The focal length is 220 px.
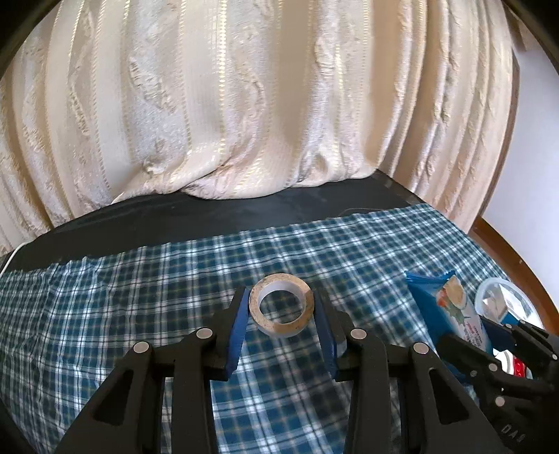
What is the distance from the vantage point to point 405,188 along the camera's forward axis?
1.569ft

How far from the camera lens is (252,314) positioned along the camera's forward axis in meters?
0.115

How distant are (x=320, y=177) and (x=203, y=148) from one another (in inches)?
9.18

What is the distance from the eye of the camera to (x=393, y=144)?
48.7cm

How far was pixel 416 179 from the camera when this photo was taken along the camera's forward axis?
0.534 meters

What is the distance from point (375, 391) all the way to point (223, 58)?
1.335ft

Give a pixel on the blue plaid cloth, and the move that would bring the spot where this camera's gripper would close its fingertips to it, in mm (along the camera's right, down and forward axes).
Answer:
[139,297], offset (-164, 36, 75)

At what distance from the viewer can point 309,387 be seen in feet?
0.495

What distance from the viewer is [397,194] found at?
44.6 cm

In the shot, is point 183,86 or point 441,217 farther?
point 441,217

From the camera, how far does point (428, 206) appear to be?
1.361 ft

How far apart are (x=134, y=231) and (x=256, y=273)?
218 mm

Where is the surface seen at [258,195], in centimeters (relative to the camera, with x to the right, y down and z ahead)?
(-3.8, -7.3, 37.1)

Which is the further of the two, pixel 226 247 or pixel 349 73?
pixel 349 73

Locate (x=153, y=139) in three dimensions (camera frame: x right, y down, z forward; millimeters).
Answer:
(-208, -159, 283)

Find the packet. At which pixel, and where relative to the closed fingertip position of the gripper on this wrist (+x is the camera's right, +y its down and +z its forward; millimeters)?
(450, 307), offset (117, 14, -23)

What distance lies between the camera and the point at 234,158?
0.361 meters

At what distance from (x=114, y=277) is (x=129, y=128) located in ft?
0.749

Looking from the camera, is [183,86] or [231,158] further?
[231,158]
